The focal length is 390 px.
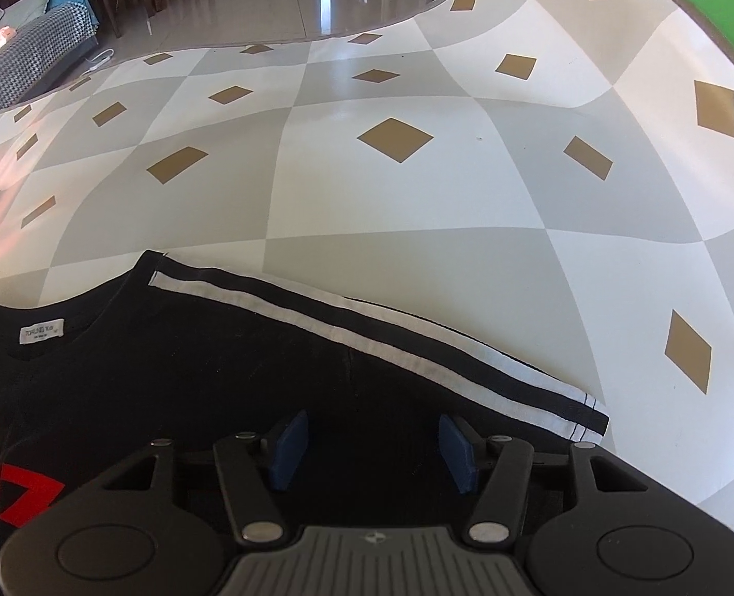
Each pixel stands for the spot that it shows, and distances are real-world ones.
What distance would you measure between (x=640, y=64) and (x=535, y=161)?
0.602ft

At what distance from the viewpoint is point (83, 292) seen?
0.660 ft

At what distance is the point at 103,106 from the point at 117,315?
0.414 meters

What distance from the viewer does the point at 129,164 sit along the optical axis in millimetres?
293

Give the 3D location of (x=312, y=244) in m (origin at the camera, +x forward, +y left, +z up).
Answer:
(0.219, 0.031, 0.031)

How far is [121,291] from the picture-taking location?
191mm

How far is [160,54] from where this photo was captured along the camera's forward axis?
1.616ft

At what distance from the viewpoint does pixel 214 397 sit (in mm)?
162

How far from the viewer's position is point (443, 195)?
9.48 inches

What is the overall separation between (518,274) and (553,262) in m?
0.029

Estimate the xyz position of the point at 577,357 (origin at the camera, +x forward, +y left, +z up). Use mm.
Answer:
(180, -111, -30)

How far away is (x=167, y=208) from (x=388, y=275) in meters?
0.161

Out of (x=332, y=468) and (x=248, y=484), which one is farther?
(x=332, y=468)

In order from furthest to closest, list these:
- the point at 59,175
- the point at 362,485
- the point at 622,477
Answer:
the point at 59,175 > the point at 362,485 > the point at 622,477

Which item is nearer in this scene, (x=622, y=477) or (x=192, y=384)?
(x=622, y=477)

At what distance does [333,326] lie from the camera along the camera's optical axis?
18.2 centimetres

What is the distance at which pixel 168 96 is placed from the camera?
40.2 centimetres

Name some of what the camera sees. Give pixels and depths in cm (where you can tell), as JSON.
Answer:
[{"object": "houndstooth sofa", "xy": [25, 57]}, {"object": "T-shirt", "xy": [190, 373], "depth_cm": 16.8}]
